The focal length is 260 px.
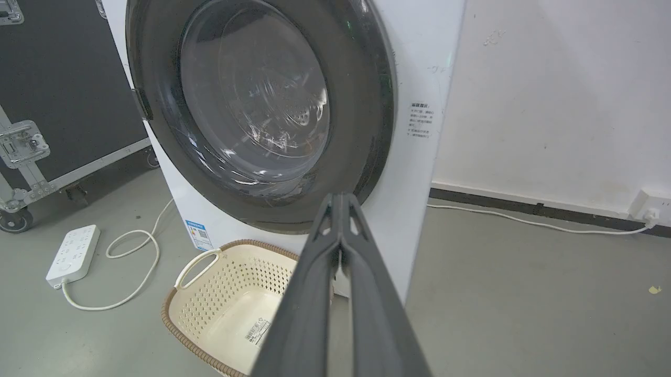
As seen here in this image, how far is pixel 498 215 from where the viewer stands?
2.908 ft

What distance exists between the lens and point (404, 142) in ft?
1.198

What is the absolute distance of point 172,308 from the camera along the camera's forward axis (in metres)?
0.479

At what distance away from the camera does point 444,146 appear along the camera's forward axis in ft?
2.875

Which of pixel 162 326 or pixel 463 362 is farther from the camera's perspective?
pixel 162 326

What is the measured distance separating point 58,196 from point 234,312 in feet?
3.741

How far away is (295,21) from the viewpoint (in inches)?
12.95

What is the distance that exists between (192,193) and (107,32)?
2.792 feet

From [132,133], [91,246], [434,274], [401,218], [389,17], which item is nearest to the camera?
[389,17]

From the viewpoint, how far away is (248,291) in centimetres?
65.5

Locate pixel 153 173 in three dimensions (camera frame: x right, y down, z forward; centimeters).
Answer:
(-89.5, -6.9, 125.3)

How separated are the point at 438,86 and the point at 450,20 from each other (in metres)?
0.070

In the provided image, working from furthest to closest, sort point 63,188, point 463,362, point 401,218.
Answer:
point 63,188 > point 463,362 > point 401,218

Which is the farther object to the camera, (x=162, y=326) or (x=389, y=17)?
(x=162, y=326)

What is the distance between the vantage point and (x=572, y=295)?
62.0cm

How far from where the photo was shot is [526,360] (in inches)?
19.96

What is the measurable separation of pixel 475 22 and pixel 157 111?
0.804m

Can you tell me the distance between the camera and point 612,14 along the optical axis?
1.846 ft

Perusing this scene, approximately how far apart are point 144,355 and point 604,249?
4.119ft

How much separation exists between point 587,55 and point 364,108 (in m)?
0.721

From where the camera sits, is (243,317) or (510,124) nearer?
(243,317)

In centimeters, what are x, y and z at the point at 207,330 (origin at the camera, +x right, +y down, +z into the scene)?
(-28.5, 32.2, 56.6)

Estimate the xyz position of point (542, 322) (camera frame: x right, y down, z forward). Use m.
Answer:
(0.481, 0.314, 0.570)
